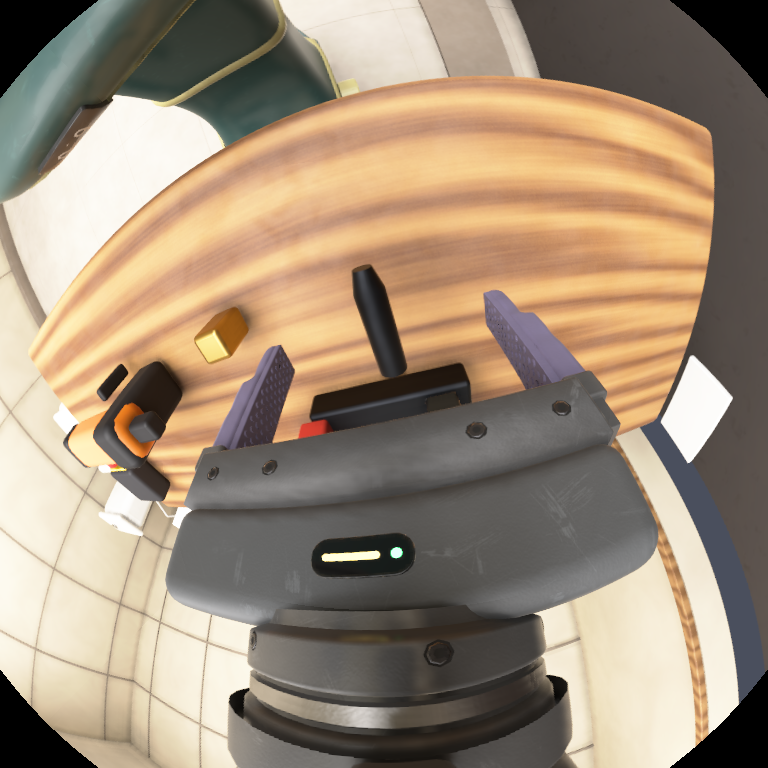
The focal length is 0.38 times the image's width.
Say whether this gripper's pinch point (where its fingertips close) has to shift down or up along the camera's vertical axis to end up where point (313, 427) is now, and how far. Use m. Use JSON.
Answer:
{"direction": "down", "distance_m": 0.069}

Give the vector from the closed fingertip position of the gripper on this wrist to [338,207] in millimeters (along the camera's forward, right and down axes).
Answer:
(36, -33, -105)

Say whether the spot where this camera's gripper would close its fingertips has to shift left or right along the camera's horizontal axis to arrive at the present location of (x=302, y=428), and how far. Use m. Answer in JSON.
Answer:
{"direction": "left", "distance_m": 0.079}

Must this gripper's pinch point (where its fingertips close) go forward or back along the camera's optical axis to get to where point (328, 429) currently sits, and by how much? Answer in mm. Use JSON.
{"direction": "forward", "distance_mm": 120}

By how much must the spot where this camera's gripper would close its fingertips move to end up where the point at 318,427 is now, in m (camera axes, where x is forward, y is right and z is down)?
(0.116, -0.061, 0.069)

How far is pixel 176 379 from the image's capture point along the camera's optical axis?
28.3cm

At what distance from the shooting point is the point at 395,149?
0.158 meters

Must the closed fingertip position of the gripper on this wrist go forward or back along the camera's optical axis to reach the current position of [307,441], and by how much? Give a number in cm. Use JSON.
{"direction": "back", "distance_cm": 8.0}

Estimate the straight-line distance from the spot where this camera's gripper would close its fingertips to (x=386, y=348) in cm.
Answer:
3.0

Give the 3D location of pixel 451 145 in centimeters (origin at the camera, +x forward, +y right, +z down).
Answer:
(15.5, 4.9, -17.3)

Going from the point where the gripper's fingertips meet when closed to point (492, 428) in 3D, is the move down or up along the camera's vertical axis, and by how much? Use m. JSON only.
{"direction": "down", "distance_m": 0.037}

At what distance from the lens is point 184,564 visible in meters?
0.047

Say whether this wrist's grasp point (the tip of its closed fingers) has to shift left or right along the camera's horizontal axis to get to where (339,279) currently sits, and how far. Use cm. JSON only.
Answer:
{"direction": "left", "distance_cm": 3.6}

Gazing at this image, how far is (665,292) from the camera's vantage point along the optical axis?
0.215 m

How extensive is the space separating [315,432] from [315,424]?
0.035 feet

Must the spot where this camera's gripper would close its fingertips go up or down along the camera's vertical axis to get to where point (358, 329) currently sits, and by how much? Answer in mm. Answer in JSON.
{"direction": "up", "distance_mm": 21}

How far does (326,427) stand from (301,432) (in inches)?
1.00

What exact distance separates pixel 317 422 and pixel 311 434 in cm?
1.5

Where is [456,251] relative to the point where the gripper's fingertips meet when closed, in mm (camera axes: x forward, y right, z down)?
(60, 59, -79)

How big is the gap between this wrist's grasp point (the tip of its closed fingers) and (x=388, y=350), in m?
0.032
